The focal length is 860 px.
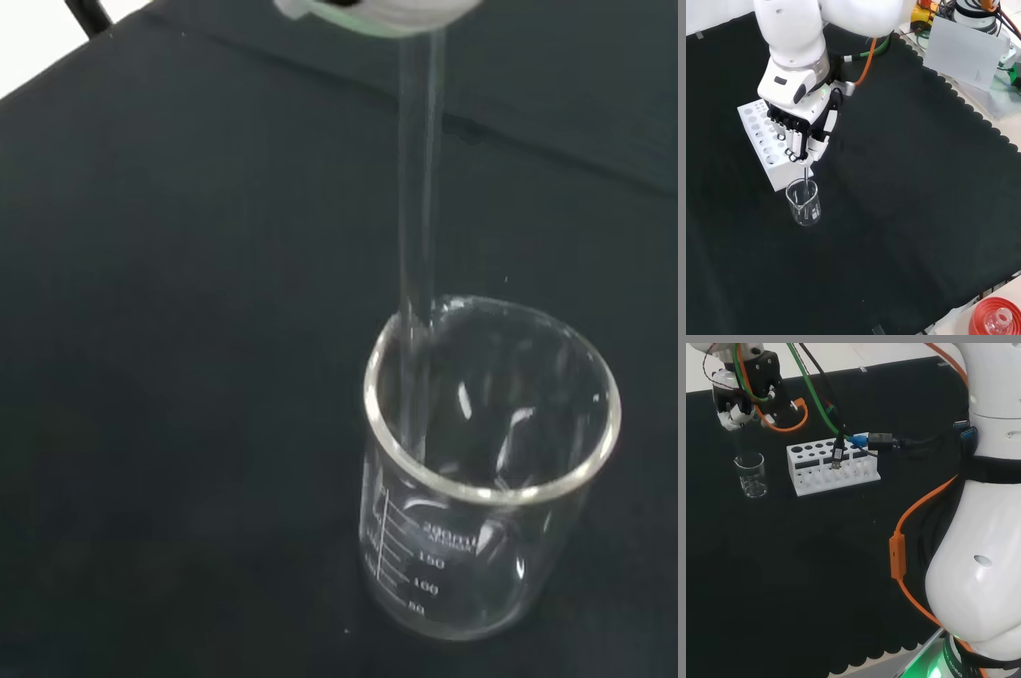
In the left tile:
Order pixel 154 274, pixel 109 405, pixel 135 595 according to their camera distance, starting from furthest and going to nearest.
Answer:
pixel 154 274 → pixel 109 405 → pixel 135 595

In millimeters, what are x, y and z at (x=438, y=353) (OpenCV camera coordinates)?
(30, 4, 261)

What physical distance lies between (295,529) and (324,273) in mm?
131

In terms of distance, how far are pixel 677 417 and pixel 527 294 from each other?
3.23 inches

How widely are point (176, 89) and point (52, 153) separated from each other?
0.083 meters

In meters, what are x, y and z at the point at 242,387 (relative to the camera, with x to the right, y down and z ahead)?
(-0.039, 0.020, 0.350)

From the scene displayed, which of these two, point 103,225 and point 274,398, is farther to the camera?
point 103,225

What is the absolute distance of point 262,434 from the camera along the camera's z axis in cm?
33.5

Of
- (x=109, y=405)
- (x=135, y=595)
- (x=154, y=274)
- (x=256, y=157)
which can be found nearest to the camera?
(x=135, y=595)

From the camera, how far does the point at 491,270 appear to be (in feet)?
1.302

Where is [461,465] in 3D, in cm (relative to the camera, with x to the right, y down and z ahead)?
(4.1, 4.2, 29.1)

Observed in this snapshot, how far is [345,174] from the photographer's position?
1.447 feet

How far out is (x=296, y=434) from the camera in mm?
336

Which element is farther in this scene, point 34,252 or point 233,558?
point 34,252

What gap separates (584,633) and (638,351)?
130mm

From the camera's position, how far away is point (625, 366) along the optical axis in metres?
0.361

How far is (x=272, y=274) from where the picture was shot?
393mm

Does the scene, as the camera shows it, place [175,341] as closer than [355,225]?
Yes

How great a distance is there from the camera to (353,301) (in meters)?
0.383

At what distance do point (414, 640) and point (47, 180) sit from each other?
29.0 cm

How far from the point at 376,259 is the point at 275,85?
151mm

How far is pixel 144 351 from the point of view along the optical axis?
0.362 meters

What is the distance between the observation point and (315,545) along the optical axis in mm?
304
